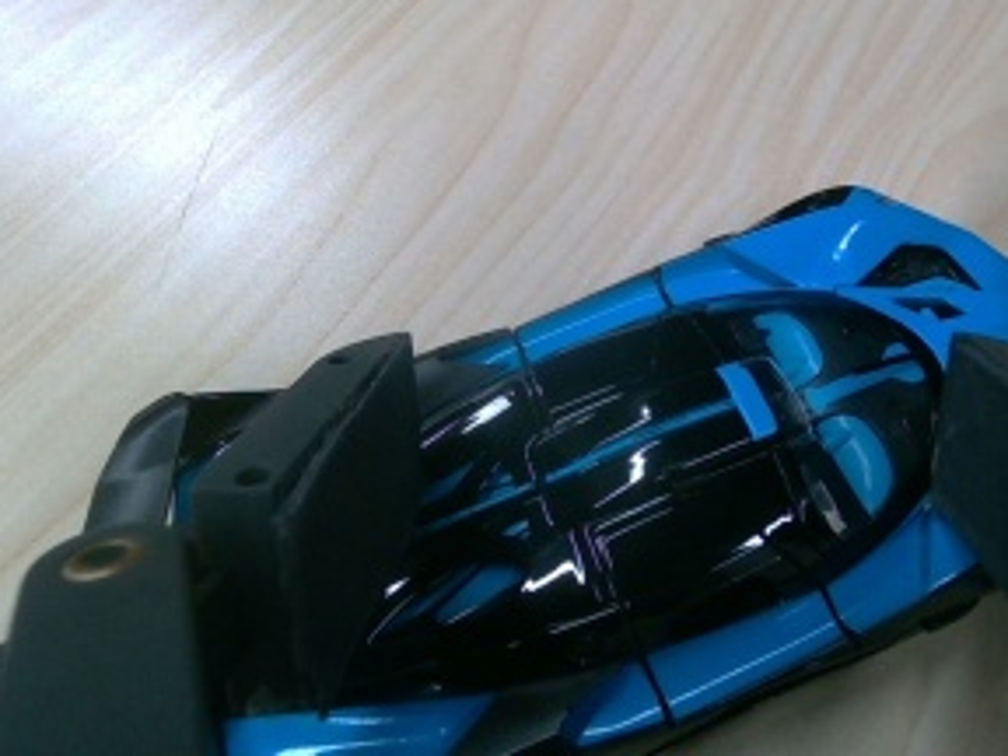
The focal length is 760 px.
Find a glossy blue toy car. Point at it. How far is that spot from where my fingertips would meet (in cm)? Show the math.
Where the fingertips would meet: pixel (670, 387), depth ≈ 11.4 cm
Glossy blue toy car: pixel (684, 540), depth ≈ 8.4 cm
Forward = object depth - fingertip depth = 8.4 - 11.4 = -3.0 cm
Right of the fingertips ≈ -0.1 cm
Down from the fingertips ≈ 1.5 cm
Total distance = √(forward² + right² + down²) = √((-3.0)² + (-0.1)² + 1.5²) = 3.4 cm
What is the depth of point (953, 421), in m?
0.087
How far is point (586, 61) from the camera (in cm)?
18.5
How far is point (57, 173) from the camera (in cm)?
17.8
